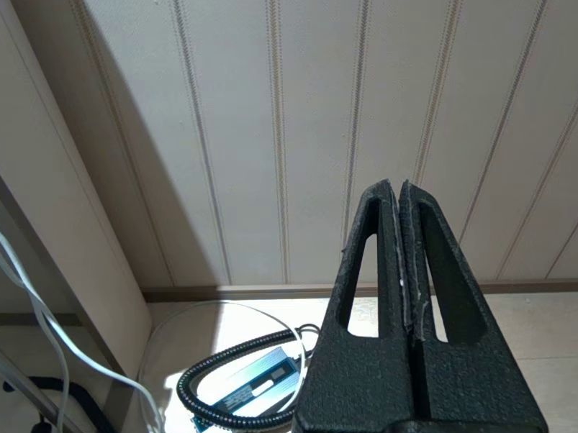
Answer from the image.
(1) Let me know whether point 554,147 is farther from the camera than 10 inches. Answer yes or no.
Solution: Yes.
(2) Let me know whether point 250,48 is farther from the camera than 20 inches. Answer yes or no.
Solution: Yes.
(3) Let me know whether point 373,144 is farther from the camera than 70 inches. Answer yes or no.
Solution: No.
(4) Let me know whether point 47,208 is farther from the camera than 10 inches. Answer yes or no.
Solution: Yes.
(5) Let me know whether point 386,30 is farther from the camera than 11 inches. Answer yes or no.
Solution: Yes.
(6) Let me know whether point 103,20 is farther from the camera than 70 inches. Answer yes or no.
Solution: No.
